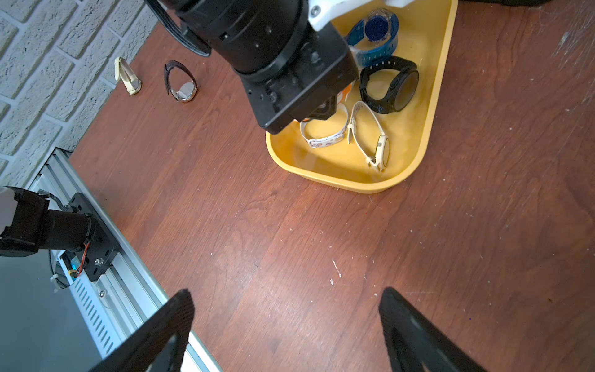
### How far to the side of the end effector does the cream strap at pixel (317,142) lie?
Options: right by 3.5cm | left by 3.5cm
right by 3.5cm

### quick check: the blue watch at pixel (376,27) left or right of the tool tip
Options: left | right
right

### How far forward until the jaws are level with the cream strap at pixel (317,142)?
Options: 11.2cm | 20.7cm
20.7cm

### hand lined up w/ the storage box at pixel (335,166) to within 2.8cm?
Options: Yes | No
No

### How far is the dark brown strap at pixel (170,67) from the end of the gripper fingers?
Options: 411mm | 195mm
411mm

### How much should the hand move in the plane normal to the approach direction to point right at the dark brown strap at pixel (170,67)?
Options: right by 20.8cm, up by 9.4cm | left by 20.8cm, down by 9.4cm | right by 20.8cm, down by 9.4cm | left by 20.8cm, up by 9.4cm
left by 20.8cm, up by 9.4cm

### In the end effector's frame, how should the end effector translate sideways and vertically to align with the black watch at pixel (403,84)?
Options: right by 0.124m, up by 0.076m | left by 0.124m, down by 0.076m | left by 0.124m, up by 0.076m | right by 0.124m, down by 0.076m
right by 0.124m, up by 0.076m

